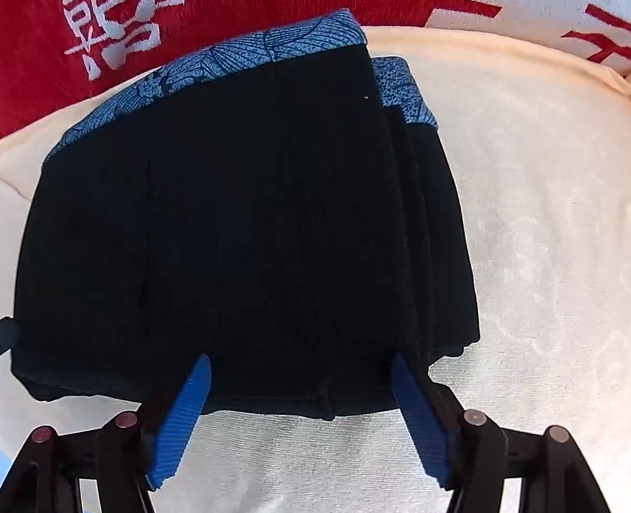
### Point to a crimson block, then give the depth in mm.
not in the image

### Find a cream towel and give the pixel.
(565, 258)

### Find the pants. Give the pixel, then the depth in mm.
(244, 211), 142 mm

